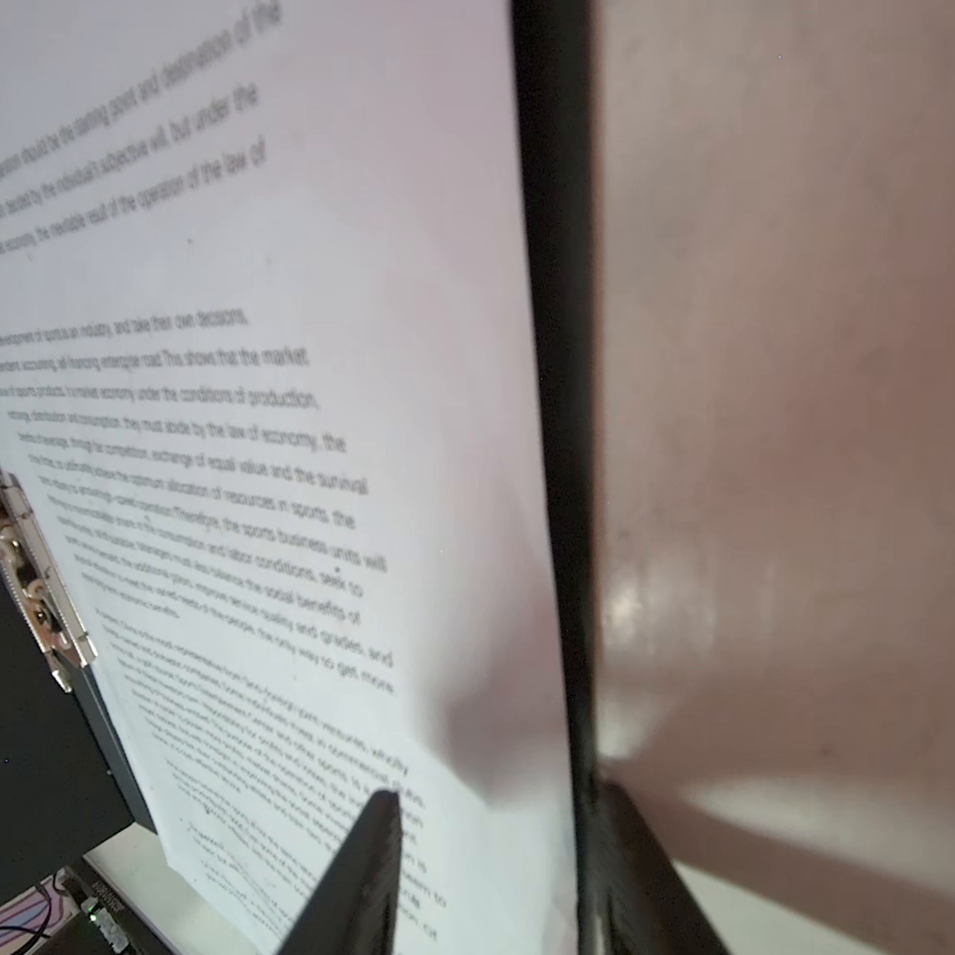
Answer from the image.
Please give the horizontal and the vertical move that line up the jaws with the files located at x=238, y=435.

1.7 inches left, 2.0 inches up

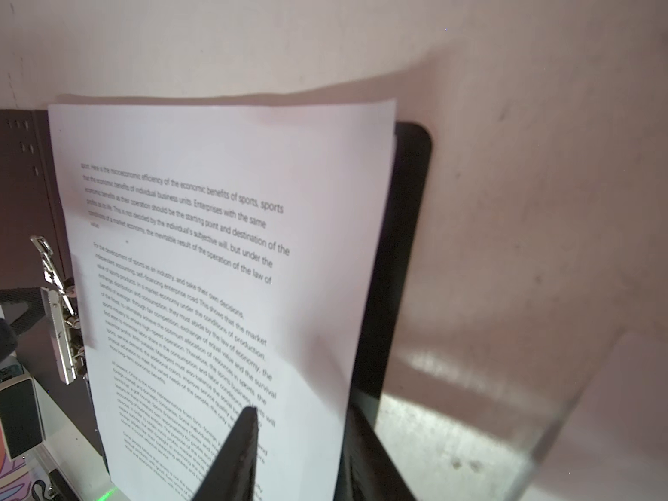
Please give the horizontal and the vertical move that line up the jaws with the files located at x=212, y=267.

1.4 inches left, 1.0 inches up

